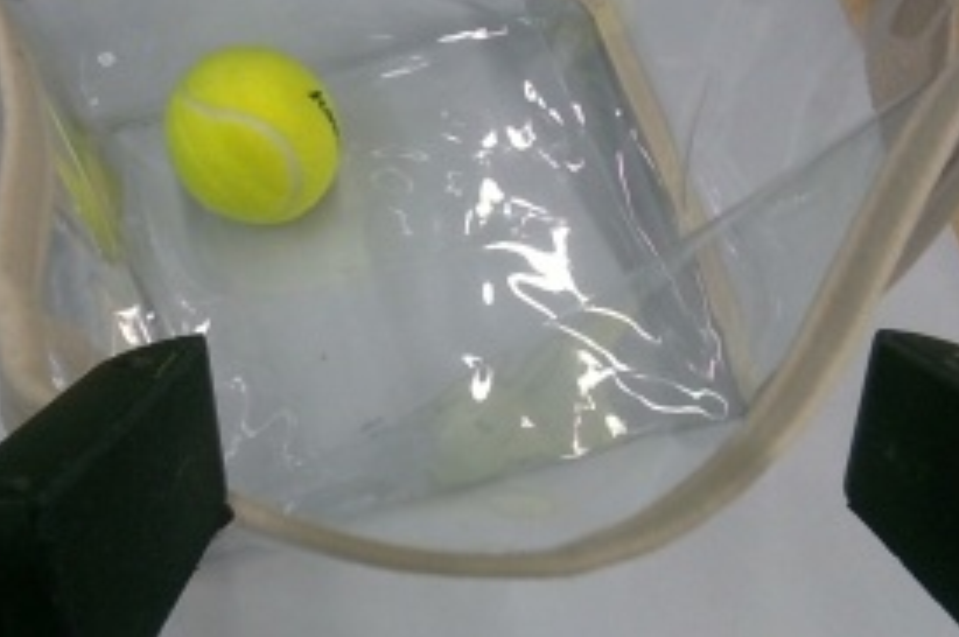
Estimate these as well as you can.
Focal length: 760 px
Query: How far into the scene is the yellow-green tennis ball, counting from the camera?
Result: 28.5cm
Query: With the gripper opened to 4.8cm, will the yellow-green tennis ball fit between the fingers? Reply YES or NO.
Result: NO
